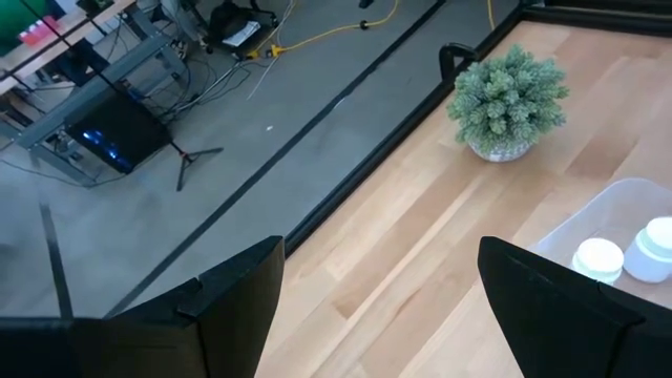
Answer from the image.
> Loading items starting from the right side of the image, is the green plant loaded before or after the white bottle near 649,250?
After.
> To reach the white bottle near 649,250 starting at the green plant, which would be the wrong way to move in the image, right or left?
Left.
